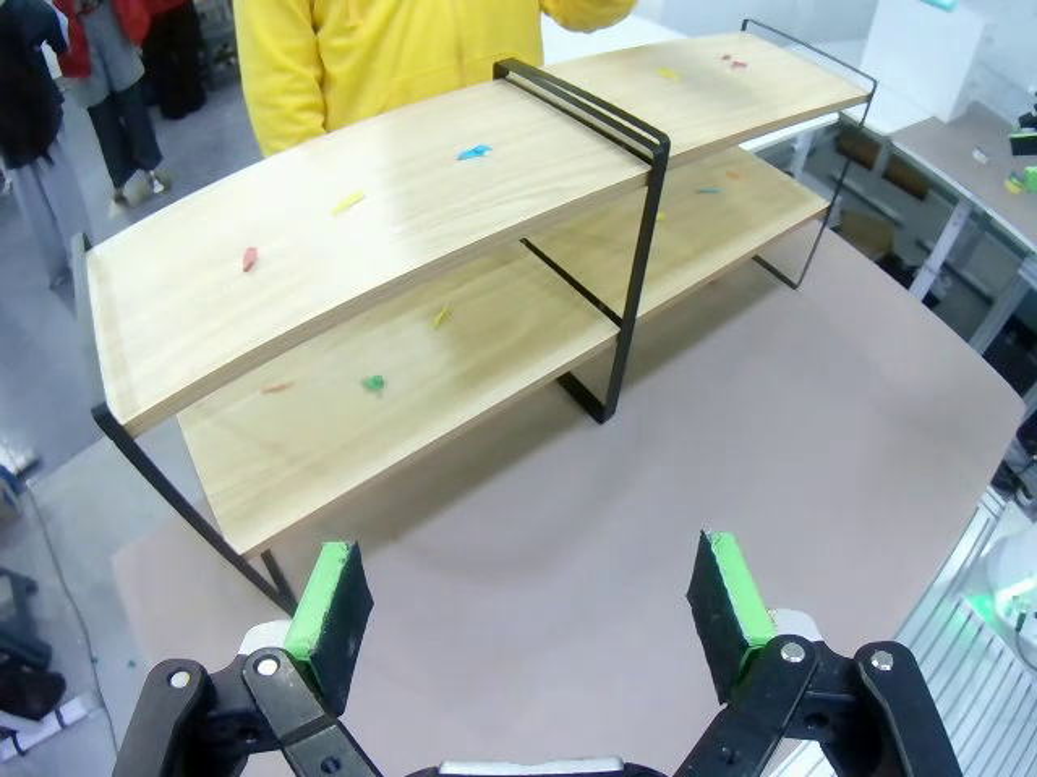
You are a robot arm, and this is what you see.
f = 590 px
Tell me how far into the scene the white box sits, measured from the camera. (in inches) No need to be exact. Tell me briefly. 57 inches from the camera.
